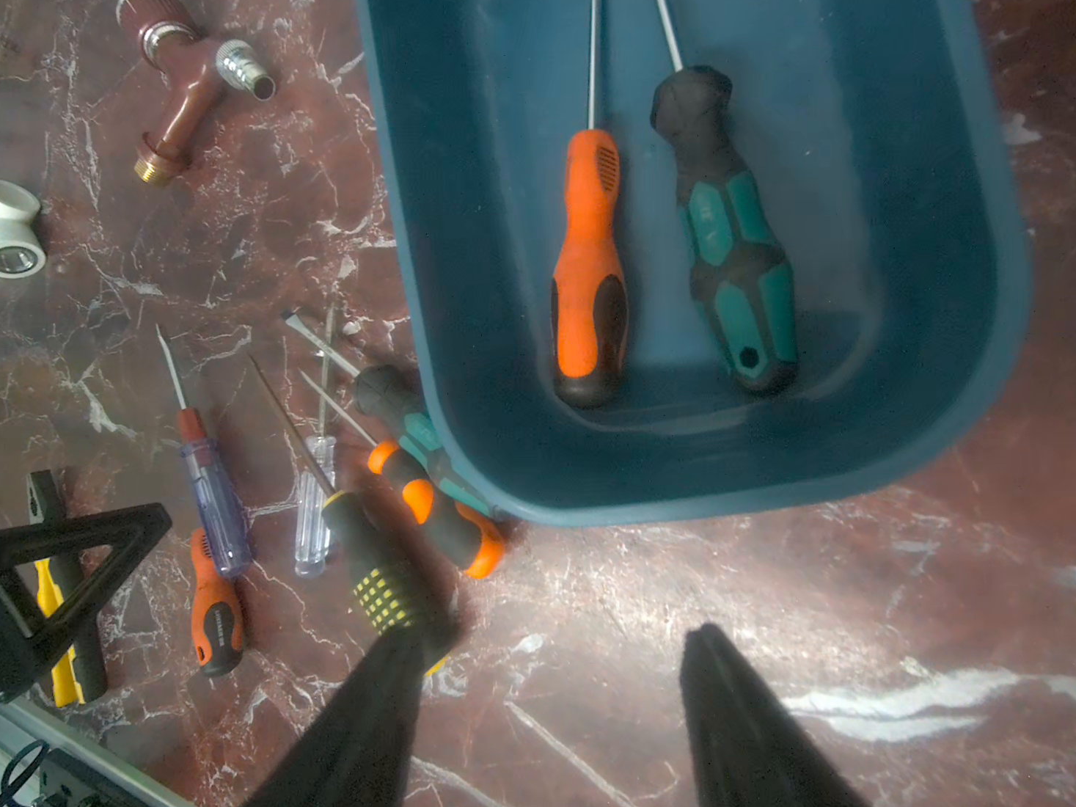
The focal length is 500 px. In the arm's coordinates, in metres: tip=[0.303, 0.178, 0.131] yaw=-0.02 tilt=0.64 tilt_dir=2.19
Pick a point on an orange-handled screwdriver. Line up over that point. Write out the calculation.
Orange-handled screwdriver: pixel (587, 292)
Going straight down, the gripper lands at: (671, 509)
Offset right in the image ~ -0.024 m
Offset up in the image ~ 0.081 m
Image right, in the arm's axes = (cos(yaw), sin(yaw)) = (cos(-0.02), sin(-0.02)) = (1.000, -0.020)
Image up, in the arm's axes = (-sin(yaw), cos(yaw)) = (0.020, 1.000)
Move = offset right * image right + offset up * image up = -0.024 * (1.000, -0.020) + 0.081 * (0.020, 1.000) = (-0.022, 0.081) m
Goal = tip + move = (0.303, 0.178) + (-0.022, 0.081) = (0.281, 0.259) m
Distance to move = sqrt((-0.022)**2 + 0.081**2) = 0.084 m
Already lined up (within 0.02 m)? 0.084 >= 0.02, so no
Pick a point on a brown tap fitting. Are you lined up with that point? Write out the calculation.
Brown tap fitting: pixel (201, 66)
Going straight down, the gripper lands at: (671, 509)
Offset right in the image ~ -0.271 m
Offset up in the image ~ 0.226 m
Image right, in the arm's axes = (cos(yaw), sin(yaw)) = (cos(-0.02), sin(-0.02)) = (1.000, -0.020)
Image up, in the arm's axes = (-sin(yaw), cos(yaw)) = (0.020, 1.000)
Move = offset right * image right + offset up * image up = -0.271 * (1.000, -0.020) + 0.226 * (0.020, 1.000) = (-0.266, 0.231) m
Goal = tip + move = (0.303, 0.178) + (-0.266, 0.231) = (0.037, 0.409) m
Distance to move = sqrt((-0.266)**2 + 0.231**2) = 0.352 m
Lined up (within 0.02 m)? 0.352 >= 0.02, so no
